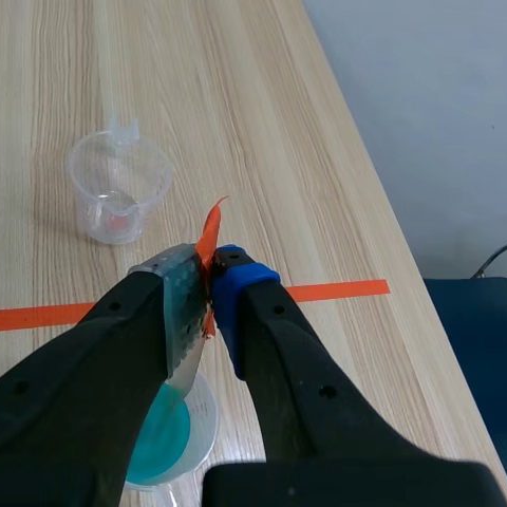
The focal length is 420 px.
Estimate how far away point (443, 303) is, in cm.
97.4
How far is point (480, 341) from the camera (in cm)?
94.7
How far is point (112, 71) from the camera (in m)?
0.561
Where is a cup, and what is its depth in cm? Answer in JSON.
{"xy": [119, 171], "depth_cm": 48.4}
